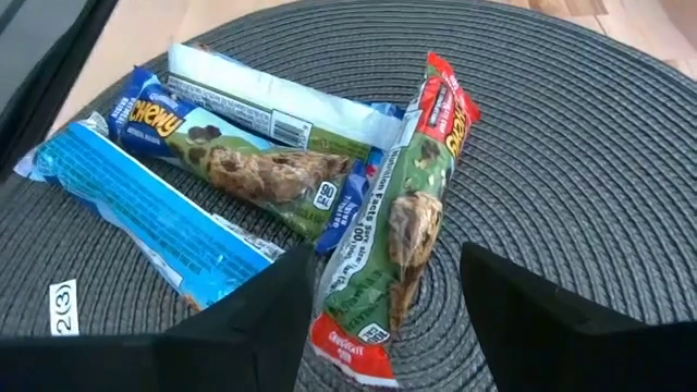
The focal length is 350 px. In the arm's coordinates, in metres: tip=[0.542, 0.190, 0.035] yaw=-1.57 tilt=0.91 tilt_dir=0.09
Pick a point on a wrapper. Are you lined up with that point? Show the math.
Wrapper: at (368, 284)
Where the gripper would land if it went straight down: (388, 262)
Offset right in the picture ≈ -0.006 m
Offset up in the picture ≈ -0.007 m
Picture right, in the arm's axes = (cos(yaw), sin(yaw)) = (cos(-1.57), sin(-1.57)) = (0.001, -1.000)
Picture up, in the arm's axes = (-sin(yaw), cos(yaw)) = (1.000, 0.001)
Move = offset right * picture right + offset up * picture up = -0.006 * (0.001, -1.000) + (-0.007) * (1.000, 0.001) = (-0.007, 0.006) m
Target = tip + move = (0.542, 0.190) + (-0.007, 0.006) = (0.535, 0.196) m
Distance to move = sqrt((-0.007)^2 + 0.006^2) = 0.009 m
Lined up (within 0.02 m)? 0.009 < 0.02, so yes
